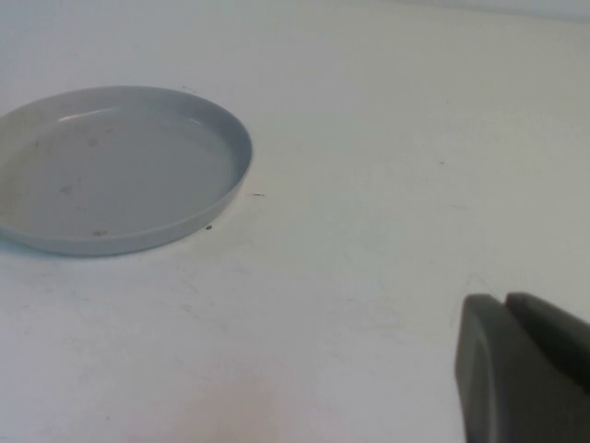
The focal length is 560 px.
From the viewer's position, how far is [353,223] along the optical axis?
395 mm

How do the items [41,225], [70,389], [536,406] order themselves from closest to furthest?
[536,406]
[70,389]
[41,225]

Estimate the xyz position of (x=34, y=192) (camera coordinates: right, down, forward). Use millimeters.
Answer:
(-180, -29, 393)

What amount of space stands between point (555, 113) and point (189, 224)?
1.282 feet

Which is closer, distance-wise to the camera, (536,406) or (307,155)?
(536,406)

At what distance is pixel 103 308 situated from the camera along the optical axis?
321 mm

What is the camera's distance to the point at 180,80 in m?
0.549

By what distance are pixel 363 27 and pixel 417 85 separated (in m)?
0.166

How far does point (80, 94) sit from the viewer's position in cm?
47.4

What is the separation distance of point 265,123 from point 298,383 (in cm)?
27.2

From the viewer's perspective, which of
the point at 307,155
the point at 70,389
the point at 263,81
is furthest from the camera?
the point at 263,81

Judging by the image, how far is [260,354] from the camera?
0.993 feet

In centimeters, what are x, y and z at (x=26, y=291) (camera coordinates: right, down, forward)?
(-15.5, 3.3, 32.7)

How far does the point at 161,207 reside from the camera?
15.39 inches

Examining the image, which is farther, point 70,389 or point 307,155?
point 307,155

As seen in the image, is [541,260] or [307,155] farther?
[307,155]

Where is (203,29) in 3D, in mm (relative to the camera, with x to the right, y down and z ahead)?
(-104, -236, 652)

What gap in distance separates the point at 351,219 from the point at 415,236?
46 millimetres

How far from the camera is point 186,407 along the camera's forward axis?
0.276 m

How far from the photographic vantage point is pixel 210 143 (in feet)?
1.504

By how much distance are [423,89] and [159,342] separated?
395 millimetres

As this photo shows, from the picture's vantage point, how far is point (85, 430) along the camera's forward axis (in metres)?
0.263

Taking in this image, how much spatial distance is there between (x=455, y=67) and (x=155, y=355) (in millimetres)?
480
